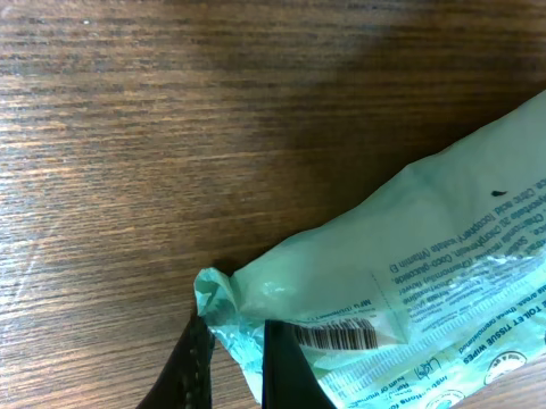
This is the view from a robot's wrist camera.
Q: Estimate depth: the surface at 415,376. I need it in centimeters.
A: 9.4
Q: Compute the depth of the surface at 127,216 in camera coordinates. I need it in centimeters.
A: 7.5
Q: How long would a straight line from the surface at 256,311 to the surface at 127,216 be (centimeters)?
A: 3.4
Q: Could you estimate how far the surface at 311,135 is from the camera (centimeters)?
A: 8.2
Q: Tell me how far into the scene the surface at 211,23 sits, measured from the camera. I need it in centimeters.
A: 6.4
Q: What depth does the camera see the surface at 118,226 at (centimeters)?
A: 7.6
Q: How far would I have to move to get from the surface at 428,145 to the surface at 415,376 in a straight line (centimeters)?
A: 5.7
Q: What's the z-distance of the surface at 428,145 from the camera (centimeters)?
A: 9.5
